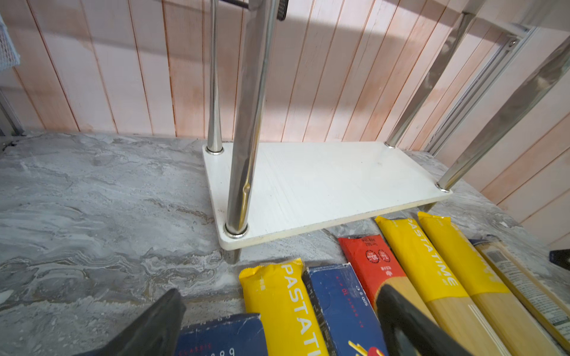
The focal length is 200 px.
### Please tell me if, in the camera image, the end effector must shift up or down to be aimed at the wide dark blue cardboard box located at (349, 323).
Down.

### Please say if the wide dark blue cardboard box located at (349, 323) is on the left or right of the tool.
Right.

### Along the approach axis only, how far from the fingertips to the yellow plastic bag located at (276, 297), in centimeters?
9.1 centimeters.

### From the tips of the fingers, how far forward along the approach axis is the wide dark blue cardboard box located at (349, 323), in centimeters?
7.1 centimeters.

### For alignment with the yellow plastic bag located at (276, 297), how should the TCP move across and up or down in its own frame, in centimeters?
0.2 centimeters left and 12.6 centimeters down.

